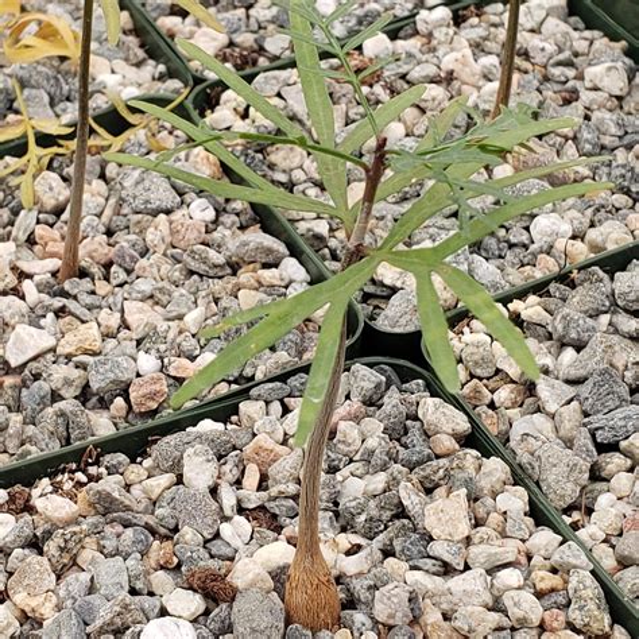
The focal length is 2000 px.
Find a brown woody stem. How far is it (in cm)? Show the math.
Position in the image: (335, 372)
Opposite edges: (302, 550), (379, 138)
Apparent size = sqrt((379 - 302)^2 + (550 - 138)^2) = 419 px
Actual size ≈ 7.9 cm
Depth = focal length * actual size / apparent size = 2000 * 7.9 / 419 = 37.7 cm
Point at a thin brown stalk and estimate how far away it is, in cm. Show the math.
Position in the image: (309, 558)
Opposite edges: (305, 627), (382, 138)
Apparent size = sqrt((382 - 305)^2 + (627 - 138)^2) = 495 px
Actual size ≈ 9.8 cm
Depth = focal length * actual size / apparent size = 2000 * 9.8 / 495 = 39.6 cm
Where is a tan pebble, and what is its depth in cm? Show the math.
Position in the image: (264, 452)
Opposite edges: (244, 454), (290, 450)
Apparent size = sqrt((290 - 244)^2 + (454 - 450)^2) = 46 px
Actual size ≈ 1.0 cm
Depth = focal length * actual size / apparent size = 2000 * 1.0 / 46 = 43.5 cm
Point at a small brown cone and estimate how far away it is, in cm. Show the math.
Position in the image: (312, 593)
Opposite edges: (298, 549), (318, 630)
Apparent size = sqrt((318 - 298)^2 + (630 - 549)^2) = 83 px
Actual size ≈ 1.7 cm
Depth = focal length * actual size / apparent size = 2000 * 1.7 / 83 = 41.0 cm
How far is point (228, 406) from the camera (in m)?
0.46
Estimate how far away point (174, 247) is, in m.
0.52
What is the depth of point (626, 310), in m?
0.49
